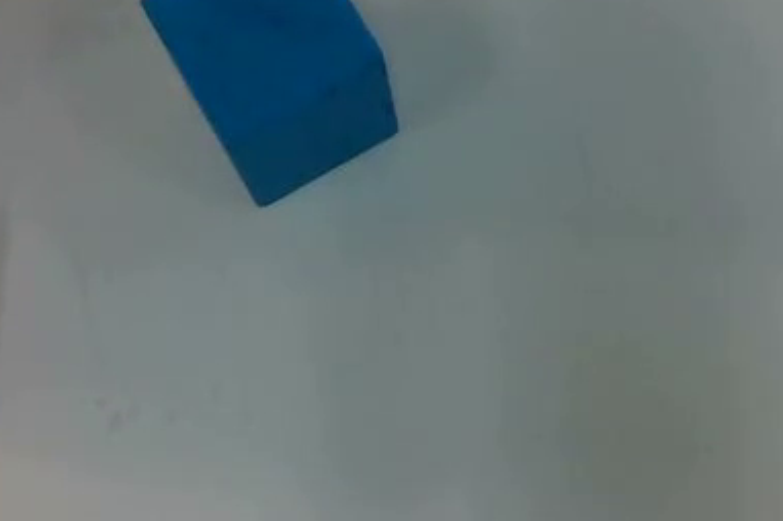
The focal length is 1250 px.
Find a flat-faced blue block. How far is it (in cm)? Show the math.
Position in the image: (277, 54)
Endpoints: (198, 104), (357, 14)
Apparent size = √((357 − 198)² + (104 − 14)²) = 183 px
True size ≈ 4.9 cm
Distance from the camera = focal length × true size / apparent size = 1250 × 4.9 / 183 = 33.5 cm
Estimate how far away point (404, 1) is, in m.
0.40
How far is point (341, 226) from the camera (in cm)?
37.8
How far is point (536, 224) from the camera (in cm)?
37.6
